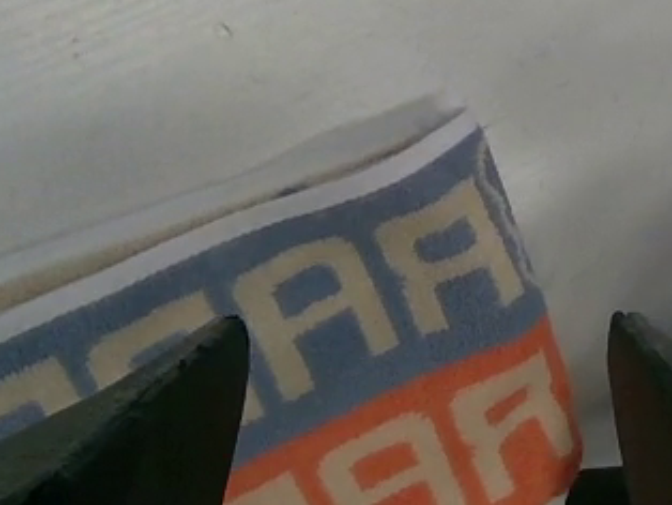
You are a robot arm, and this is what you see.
I'd like the distance from the camera to the point at (84,379). -> 9.0 inches
Work out how far the point at (493,463) is from the camera's viewpoint. -> 10.2 inches
Give me the depth of the point at (155,31). -> 9.1 inches
Can you tell if the point at (566,165) is closer to the camera than the point at (90,497)? Reply YES or NO. -> NO
How far does the point at (476,403) lie from the point of view of this shot? -> 9.9 inches
Give me the range from the camera to the point at (50,56). -> 9.0 inches
